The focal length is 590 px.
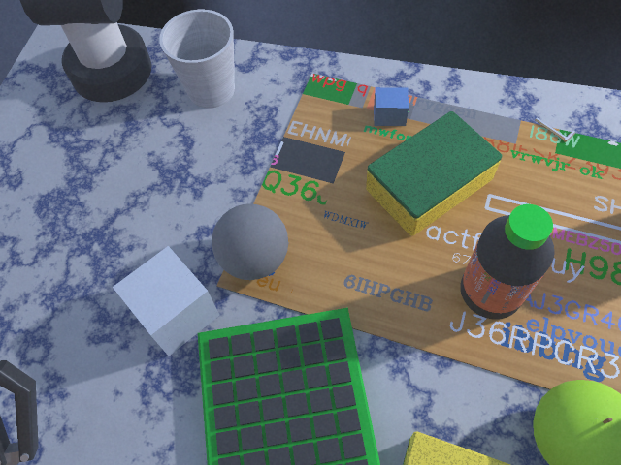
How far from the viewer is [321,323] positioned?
49.7cm

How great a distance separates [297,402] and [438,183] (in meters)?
0.23

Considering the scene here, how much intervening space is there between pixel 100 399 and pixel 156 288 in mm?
108

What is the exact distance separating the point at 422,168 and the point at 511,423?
23.0cm

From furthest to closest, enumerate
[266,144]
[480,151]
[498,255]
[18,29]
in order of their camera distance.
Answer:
[18,29] > [266,144] > [480,151] > [498,255]

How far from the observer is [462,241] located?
1.795 feet

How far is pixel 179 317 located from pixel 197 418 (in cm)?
8.6

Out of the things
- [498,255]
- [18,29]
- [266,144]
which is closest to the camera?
[498,255]

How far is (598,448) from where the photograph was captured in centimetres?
40.0

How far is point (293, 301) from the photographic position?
0.53 m

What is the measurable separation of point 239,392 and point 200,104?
1.040 feet

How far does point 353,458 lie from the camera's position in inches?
17.64

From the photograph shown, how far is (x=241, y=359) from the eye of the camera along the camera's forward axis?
0.48 metres

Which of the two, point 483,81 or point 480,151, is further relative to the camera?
point 483,81

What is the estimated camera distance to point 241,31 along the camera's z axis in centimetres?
171.4

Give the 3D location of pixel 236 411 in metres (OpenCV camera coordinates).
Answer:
(-0.059, 0.142, 0.469)

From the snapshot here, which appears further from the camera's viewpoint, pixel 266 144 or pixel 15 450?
pixel 266 144

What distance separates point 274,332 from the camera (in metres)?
0.50

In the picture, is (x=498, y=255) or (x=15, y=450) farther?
(x=498, y=255)

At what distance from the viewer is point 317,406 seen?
18.30 inches

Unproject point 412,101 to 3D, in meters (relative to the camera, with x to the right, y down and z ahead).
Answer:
(0.109, -0.140, 0.629)

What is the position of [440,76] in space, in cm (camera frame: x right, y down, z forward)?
(14.1, -17.1, 64.7)

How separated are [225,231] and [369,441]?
0.20m
